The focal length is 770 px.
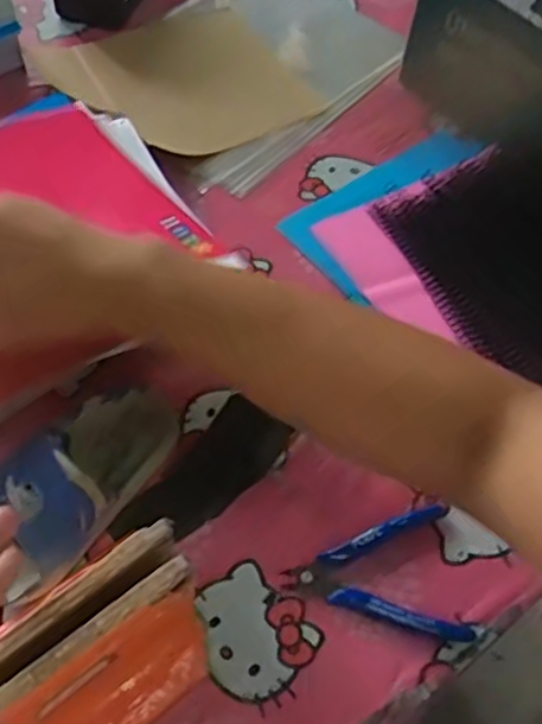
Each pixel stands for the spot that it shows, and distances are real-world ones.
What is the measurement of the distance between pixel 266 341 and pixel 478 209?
455 mm

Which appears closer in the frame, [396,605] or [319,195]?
[396,605]

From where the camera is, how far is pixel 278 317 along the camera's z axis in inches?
14.27

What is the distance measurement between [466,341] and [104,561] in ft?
1.153

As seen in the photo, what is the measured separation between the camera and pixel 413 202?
71.0 cm

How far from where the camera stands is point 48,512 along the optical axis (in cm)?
49.5

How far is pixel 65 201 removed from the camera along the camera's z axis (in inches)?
24.27

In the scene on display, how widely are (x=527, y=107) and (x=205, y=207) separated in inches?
12.33

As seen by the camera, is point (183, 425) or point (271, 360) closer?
point (271, 360)

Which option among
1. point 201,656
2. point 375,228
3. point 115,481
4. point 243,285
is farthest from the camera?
point 375,228

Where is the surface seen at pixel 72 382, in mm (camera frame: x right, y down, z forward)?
(-155, 16, 593)

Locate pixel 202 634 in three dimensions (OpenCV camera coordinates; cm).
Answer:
(-4.5, 17.3, 50.0)

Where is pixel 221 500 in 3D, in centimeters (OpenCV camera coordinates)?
(-3.7, 10.0, 56.9)

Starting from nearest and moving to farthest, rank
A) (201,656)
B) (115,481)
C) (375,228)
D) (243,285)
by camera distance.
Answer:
(243,285) → (201,656) → (115,481) → (375,228)

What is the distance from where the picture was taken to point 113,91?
0.767m

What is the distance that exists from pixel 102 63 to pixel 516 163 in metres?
0.422

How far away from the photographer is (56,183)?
621 millimetres

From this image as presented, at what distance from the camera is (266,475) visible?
567mm

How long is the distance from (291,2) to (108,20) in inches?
8.64

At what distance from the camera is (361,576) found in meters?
0.542

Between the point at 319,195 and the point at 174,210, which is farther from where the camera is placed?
the point at 319,195

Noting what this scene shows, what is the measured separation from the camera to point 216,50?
2.664ft

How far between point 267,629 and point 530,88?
51.9 cm
